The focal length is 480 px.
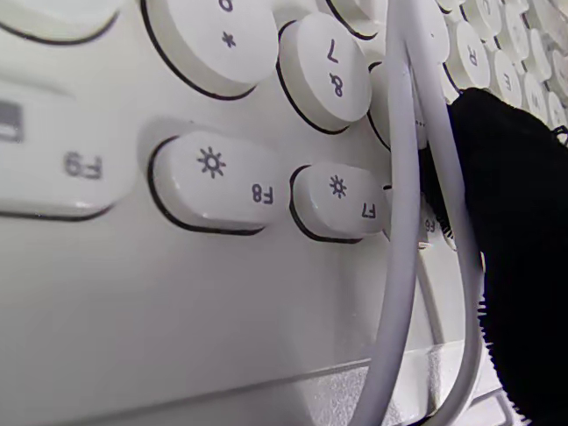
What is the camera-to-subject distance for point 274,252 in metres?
0.08

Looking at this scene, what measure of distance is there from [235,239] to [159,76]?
0.083 feet

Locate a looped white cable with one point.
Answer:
(398, 268)

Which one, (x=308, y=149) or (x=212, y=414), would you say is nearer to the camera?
(x=212, y=414)

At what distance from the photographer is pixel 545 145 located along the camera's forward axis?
7.5cm

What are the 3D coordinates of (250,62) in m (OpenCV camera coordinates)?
(-0.005, -0.024, 0.077)

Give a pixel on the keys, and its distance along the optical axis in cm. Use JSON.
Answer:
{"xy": [212, 22], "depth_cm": 7.3}

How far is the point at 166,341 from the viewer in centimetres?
6.1

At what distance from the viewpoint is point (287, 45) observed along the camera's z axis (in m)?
0.09

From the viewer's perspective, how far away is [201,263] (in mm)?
67

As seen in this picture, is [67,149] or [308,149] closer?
[67,149]

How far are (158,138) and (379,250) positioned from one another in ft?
0.16

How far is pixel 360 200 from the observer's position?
8.8 centimetres

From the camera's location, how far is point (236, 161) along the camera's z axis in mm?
71

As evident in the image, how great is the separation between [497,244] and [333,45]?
5.2 cm

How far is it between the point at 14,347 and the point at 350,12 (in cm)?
9.1

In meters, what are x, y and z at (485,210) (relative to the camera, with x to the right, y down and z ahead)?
(0.031, 0.000, 0.072)

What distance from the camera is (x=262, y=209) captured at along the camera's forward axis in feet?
0.24

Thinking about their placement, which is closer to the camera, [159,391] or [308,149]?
[159,391]
